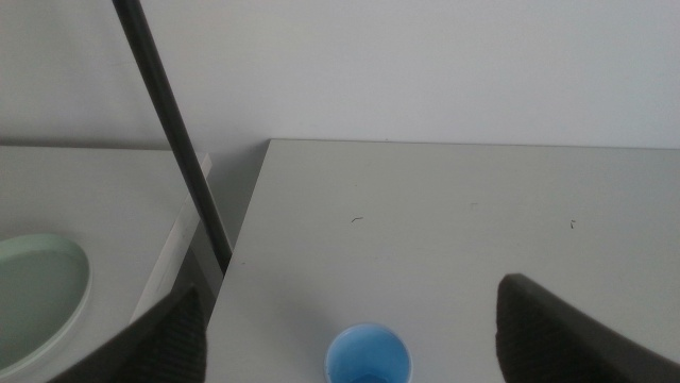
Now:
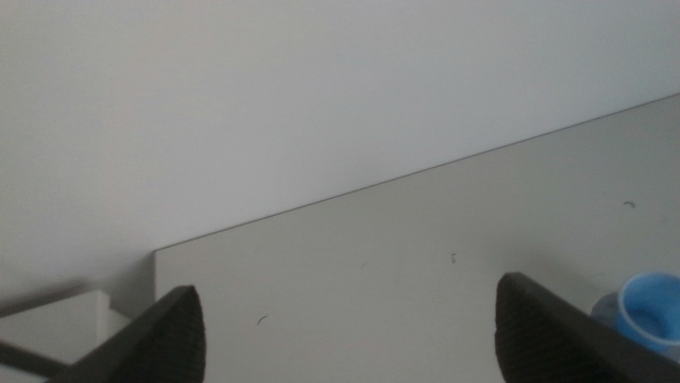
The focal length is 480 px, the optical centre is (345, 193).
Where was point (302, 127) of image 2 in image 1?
[469, 44]
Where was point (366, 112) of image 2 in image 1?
[534, 50]
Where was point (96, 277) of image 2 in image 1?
[207, 146]
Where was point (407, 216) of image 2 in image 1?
[528, 179]
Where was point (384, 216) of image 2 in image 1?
[503, 172]
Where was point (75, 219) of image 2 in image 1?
[227, 69]
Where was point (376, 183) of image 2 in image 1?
[503, 144]
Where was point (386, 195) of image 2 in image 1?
[509, 157]
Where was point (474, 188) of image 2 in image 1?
[604, 176]
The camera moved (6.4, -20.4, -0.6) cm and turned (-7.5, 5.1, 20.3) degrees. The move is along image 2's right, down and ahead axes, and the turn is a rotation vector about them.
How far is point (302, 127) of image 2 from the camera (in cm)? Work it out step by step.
Match in image 1: (469, 44)
Lens distortion: small
Without the rotation = (469, 44) rotated by (7.5, -5.1, -20.3) degrees = (358, -53)
Shift in y = -53 - 127 = -180 px
Pixels from centre = -53 - 193 = -246 px
Depth = (focal length * move down - pixels from centre * move ahead) / shift = (480 * (-20.4) - (-246) * (-0.6)) / (-180) = (-9792 - 147.6) / (-180) = -9939.6 / (-180) = 55.2 cm
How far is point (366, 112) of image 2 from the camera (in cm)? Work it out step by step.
Match in image 1: (534, 50)
Lens distortion: small
Without the rotation = (534, 50) rotated by (7.5, -5.1, -20.3) degrees = (423, -68)
Shift in y = -68 - 112 = -180 px
Pixels from centre = -68 - 193 = -261 px
Depth = (focal length * move down - pixels from centre * move ahead) / shift = (480 * (-20.4) - (-261) * (-0.6)) / (-180) = (-9792 - 156.6) / (-180) = -9948.6 / (-180) = 55.3 cm
